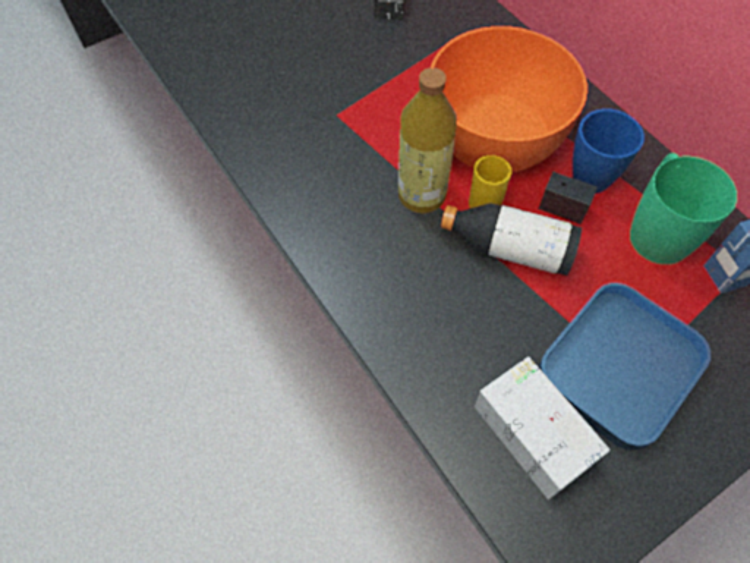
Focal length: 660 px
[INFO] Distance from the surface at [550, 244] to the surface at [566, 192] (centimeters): 9.6
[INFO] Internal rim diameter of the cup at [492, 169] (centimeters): 4.3
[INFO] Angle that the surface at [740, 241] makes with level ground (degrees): 90
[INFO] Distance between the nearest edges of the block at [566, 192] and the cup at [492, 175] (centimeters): 5.0
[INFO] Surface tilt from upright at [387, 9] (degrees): 0
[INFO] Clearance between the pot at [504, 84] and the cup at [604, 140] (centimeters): 0.8
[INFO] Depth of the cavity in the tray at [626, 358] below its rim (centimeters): 2.0
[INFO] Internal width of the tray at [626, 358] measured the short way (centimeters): 14.4
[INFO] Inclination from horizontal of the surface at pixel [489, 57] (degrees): 78
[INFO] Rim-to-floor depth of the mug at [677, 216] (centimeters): 10.8
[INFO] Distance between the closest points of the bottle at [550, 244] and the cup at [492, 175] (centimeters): 0.8
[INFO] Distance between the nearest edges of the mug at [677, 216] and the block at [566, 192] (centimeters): 5.6
